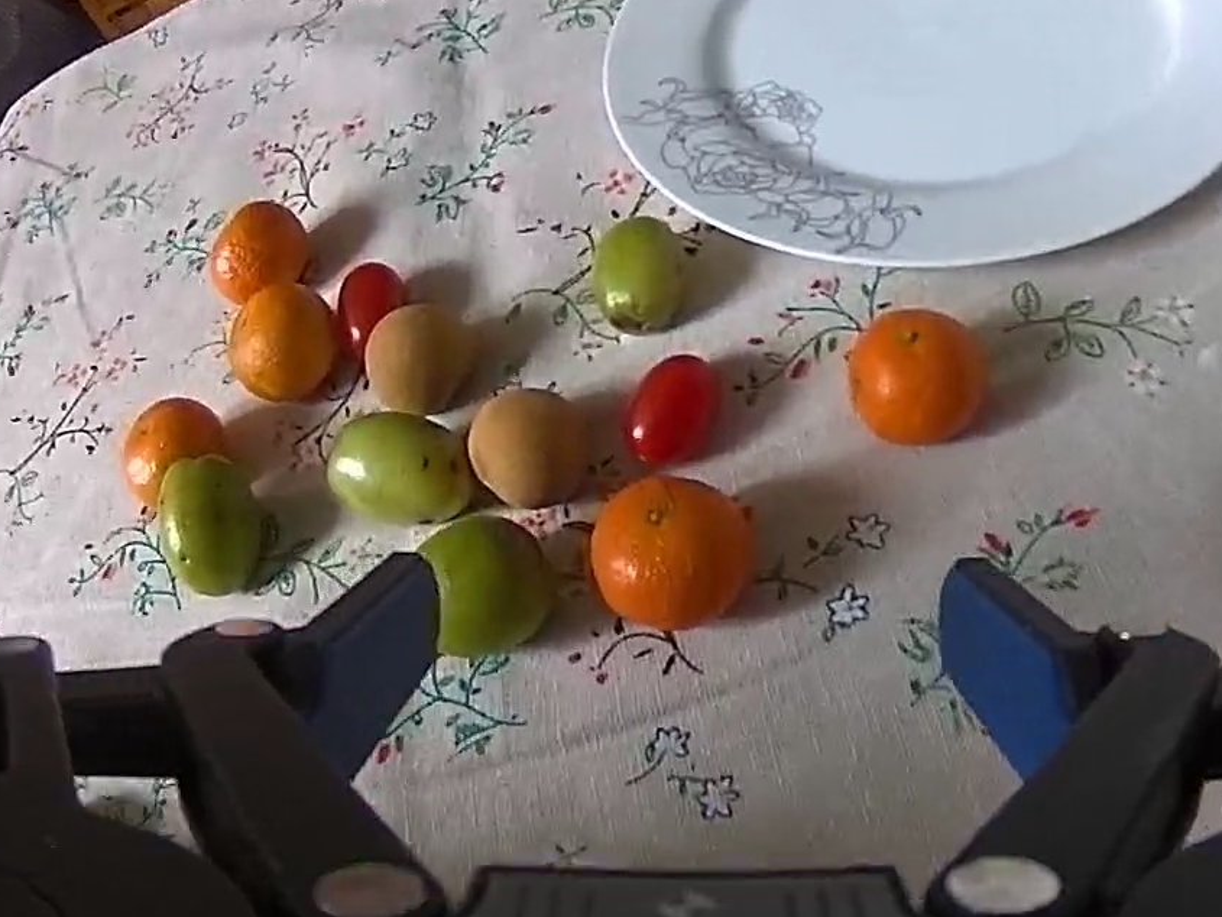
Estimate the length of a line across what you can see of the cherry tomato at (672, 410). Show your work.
True size ≈ 2.0 cm
Opposite edges: (633, 391), (712, 430)
Apparent size = √((712 − 633)² + (430 − 391)²) = 88 px
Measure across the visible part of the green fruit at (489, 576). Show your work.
True size ≈ 3.0 cm
Opposite edges: (478, 516), (503, 651)
Apparent size = √((503 − 478)² + (651 − 516)²) = 137 px
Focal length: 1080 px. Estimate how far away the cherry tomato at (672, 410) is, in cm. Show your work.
Depth = focal length × true size ÷ apparent size = 1080 × 2.0 ÷ 88 = 24.5 cm
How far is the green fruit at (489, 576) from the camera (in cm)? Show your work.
Depth = focal length × true size ÷ apparent size = 1080 × 3.0 ÷ 137 = 23.6 cm
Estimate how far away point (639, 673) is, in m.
0.22
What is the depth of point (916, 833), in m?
0.18
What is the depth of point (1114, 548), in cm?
20.7
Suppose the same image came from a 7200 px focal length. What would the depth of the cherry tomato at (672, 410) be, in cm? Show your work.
Depth = focal length × true size ÷ apparent size = 7200 × 2.0 ÷ 88 = 163.6 cm
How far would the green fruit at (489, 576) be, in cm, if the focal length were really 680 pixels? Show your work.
Depth = focal length × true size ÷ apparent size = 680 × 3.0 ÷ 137 = 14.9 cm
